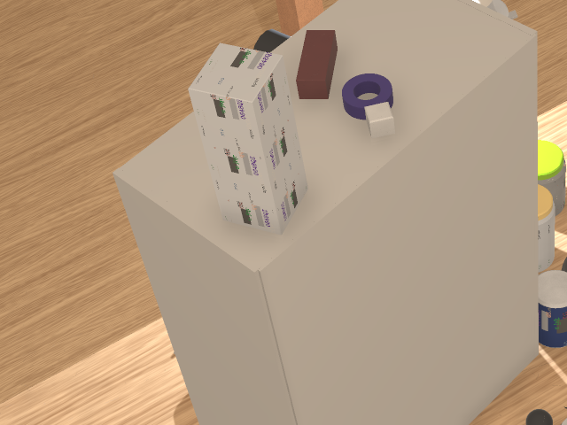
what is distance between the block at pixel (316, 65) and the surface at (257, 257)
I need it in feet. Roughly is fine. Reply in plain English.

Estimated: 1 ft.

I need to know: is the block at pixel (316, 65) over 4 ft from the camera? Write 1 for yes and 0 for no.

1

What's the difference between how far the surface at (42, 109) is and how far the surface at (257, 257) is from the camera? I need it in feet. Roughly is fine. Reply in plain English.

That's about 8 ft.

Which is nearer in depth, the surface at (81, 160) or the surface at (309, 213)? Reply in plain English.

Pretty sure it's the surface at (309, 213).

